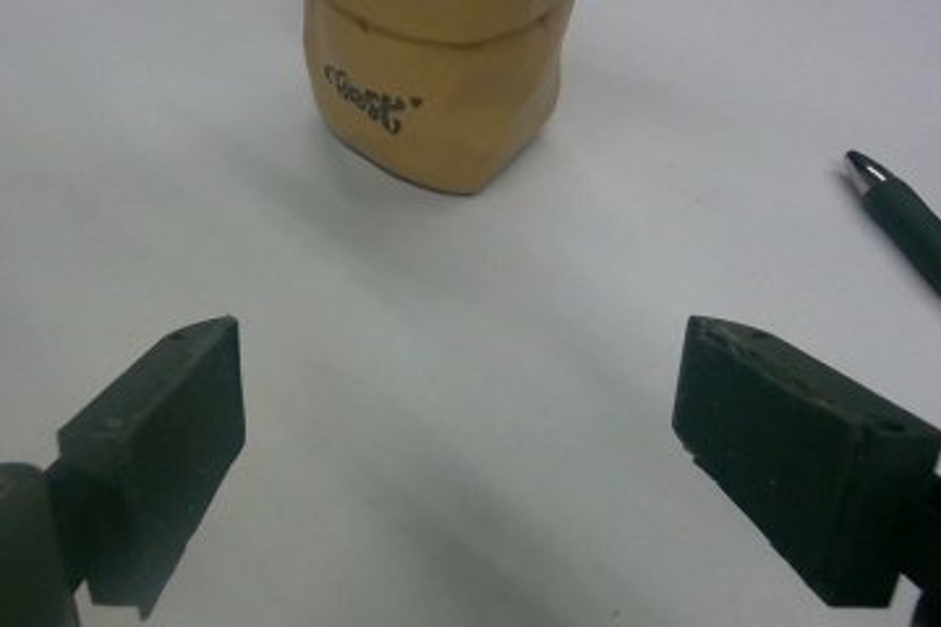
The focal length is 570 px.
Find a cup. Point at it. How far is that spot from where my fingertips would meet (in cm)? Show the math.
Where the fingertips would meet: pixel (451, 345), depth ≈ 11.2 cm
Cup: pixel (437, 84), depth ≈ 15.2 cm
Ahead = object depth - fingertip depth = 15.2 - 11.2 = 4.0 cm
Right of the fingertips ≈ 0.0 cm
Down from the fingertips ≈ -6.7 cm
Distance = √(ahead² + right² + down²) = √(4.0² + 0.0² + (-6.7)²) = 7.8 cm
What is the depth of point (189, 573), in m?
0.134
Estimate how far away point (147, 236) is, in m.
0.188
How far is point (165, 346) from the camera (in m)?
0.085
